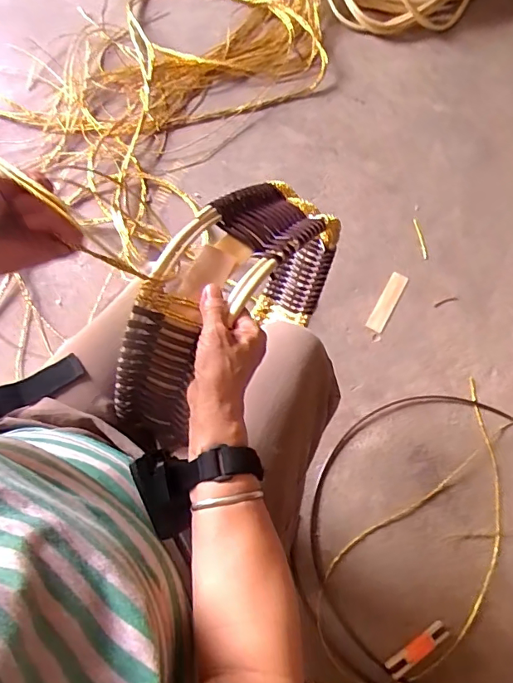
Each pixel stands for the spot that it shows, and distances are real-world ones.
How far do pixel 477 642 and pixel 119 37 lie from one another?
1669 millimetres

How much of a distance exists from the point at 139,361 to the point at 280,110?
102.5 cm

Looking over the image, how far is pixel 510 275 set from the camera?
111.0 cm

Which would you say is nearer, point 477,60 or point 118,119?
point 118,119

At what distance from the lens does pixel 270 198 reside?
57.5cm

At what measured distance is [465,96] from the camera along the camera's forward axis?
53.12 inches

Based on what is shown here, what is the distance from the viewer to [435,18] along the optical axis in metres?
1.376

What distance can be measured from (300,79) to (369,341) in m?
0.767

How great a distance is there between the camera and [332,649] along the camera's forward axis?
0.837m

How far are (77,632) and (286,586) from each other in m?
0.149

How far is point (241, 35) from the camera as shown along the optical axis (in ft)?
4.373

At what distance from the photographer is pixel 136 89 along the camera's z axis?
49.04 inches

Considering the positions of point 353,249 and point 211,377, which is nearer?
point 211,377

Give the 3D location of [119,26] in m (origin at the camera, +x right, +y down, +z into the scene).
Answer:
(-0.385, -0.888, 1.369)

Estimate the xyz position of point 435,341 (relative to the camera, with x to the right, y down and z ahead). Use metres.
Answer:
(0.387, -0.001, 1.049)

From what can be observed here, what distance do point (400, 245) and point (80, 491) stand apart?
969mm

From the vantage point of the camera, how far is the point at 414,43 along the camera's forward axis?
4.530ft

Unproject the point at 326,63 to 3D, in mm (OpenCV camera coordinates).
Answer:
(188, -747, 1302)

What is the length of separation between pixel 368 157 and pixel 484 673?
1121 mm

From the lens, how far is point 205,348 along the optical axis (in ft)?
1.329

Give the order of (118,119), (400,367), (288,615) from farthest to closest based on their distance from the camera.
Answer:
(118,119) > (400,367) > (288,615)

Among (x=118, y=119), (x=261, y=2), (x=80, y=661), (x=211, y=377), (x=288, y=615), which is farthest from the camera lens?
(x=261, y=2)

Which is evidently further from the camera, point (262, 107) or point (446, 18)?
point (446, 18)
